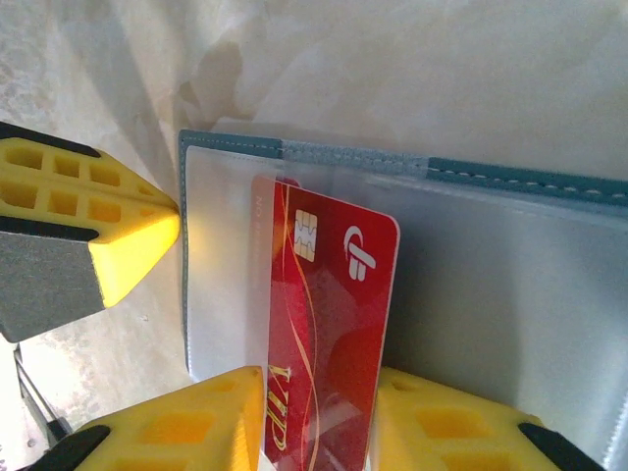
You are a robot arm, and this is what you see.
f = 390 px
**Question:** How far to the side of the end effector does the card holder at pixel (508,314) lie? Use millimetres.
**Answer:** 38 right

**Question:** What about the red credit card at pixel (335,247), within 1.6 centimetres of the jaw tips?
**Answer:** No.

